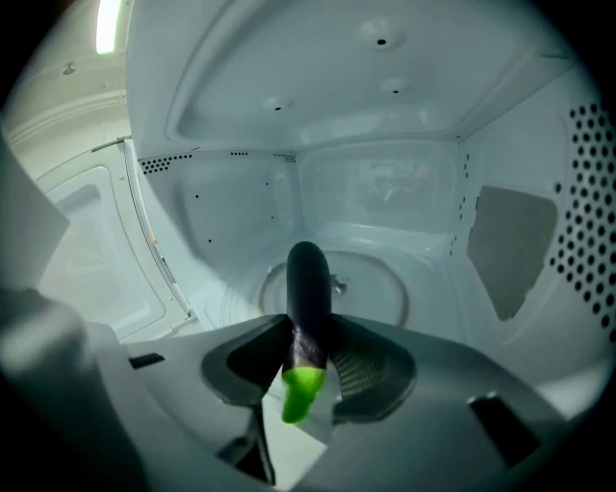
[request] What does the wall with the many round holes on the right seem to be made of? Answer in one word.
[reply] Metal
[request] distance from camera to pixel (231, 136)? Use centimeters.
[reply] 13.6
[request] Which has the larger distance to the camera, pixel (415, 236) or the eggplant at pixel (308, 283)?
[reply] pixel (415, 236)
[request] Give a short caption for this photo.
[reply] Gripper holding an eggplant in a microwave
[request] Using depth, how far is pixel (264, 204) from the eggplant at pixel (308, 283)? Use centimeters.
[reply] 19.3
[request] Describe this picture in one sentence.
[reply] A gripper holds a dark eggplant with a bright green stem end inside an open white microwave.
